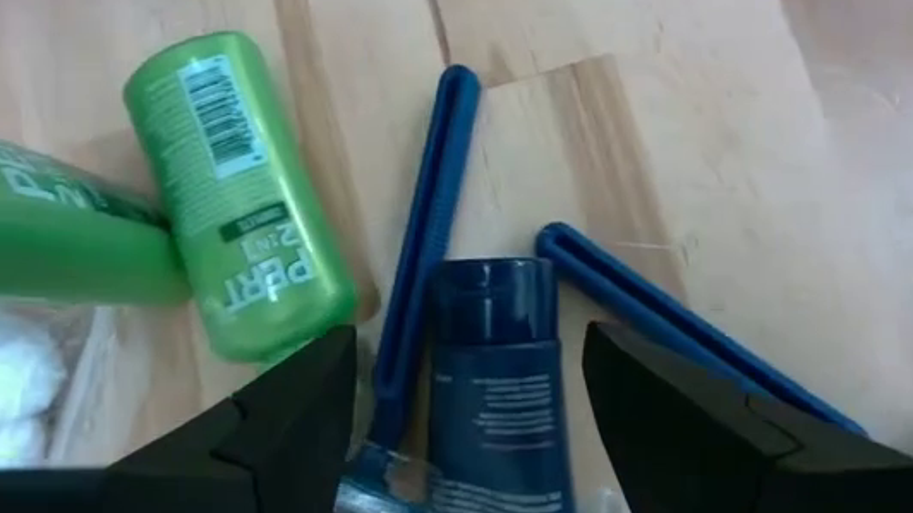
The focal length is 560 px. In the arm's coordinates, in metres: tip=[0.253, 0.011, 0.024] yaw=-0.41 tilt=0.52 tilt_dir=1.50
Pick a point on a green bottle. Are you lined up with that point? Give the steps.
Green bottle: pixel (270, 278)
Going straight down, the gripper lands at: (488, 350)
Offset right in the image ~ -0.049 m
Offset up in the image ~ 0.016 m
Image right, in the arm's axes = (cos(yaw), sin(yaw)) = (cos(-0.41), sin(-0.41)) = (0.917, -0.399)
Image up, in the arm's axes = (-sin(yaw), cos(yaw)) = (0.399, 0.917)
Move = offset right * image right + offset up * image up = -0.049 * (0.917, -0.399) + 0.016 * (0.399, 0.917) = (-0.039, 0.034) m
Goal = tip + move = (0.253, 0.011) + (-0.039, 0.034) = (0.214, 0.045) m
Distance to move = sqrt((-0.039)**2 + 0.034**2) = 0.052 m
Lined up (within 0.02 m)? 0.052 >= 0.02, so no
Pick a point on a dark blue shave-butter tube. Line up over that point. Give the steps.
Dark blue shave-butter tube: pixel (498, 445)
Going straight down, the gripper lands at: (488, 350)
Offset right in the image ~ 0.002 m
Offset up in the image ~ -0.020 m
Image right, in the arm's axes = (cos(yaw), sin(yaw)) = (cos(-0.41), sin(-0.41)) = (0.917, -0.399)
Image up, in the arm's axes = (-sin(yaw), cos(yaw)) = (0.399, 0.917)
Move = offset right * image right + offset up * image up = 0.002 * (0.917, -0.399) + (-0.020) * (0.399, 0.917) = (-0.006, -0.019) m
Goal = tip + move = (0.253, 0.011) + (-0.006, -0.019) = (0.247, -0.008) m
Distance to move = sqrt((-0.006)**2 + (-0.019)**2) = 0.01992 m
Lined up before moving (within 0.02 m)? 0.01992 < 0.02, so yes
